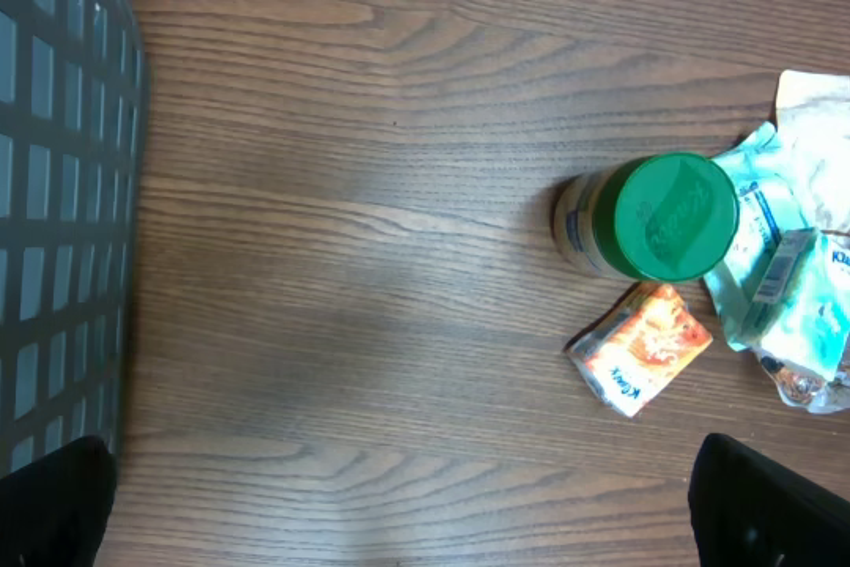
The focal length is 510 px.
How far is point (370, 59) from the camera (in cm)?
32.1
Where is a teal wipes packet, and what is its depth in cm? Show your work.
Location: (816, 292)
Edges: (781, 361), (838, 246)
Apparent span = sqrt((838 - 781)^2 + (361 - 246)^2) = 128 px
Actual span: about 7.2 cm
Depth = focal length * actual span / apparent span = 510 * 7.2 / 128 = 28.7 cm
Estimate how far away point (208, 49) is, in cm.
31.6
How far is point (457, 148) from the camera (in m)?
0.329
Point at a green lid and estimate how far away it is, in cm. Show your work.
Location: (665, 211)
Edges: (665, 155), (665, 281)
Apparent span = 281 - 155 = 126 px
Actual span: about 5.9 cm
Depth = focal length * actual span / apparent span = 510 * 5.9 / 126 = 23.9 cm
